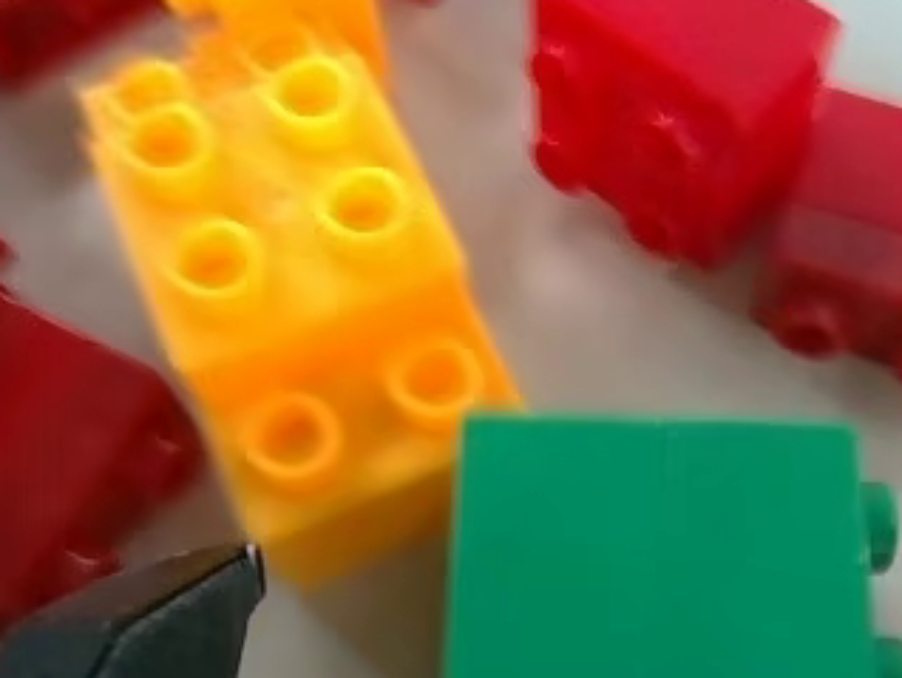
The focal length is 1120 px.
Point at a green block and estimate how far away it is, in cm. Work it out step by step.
Location: (656, 599)
Opposite edges: (449, 597), (868, 610)
Span in the image = sqrt((868 - 449)**2 + (610 - 597)**2) = 419 px
Physical span ~ 3.8 cm
Distance from the camera = focal length * physical span / span in the image = 1120 * 3.8 / 419 = 10.2 cm
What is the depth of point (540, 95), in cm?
13.6
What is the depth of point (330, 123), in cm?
11.7
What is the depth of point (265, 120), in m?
0.121
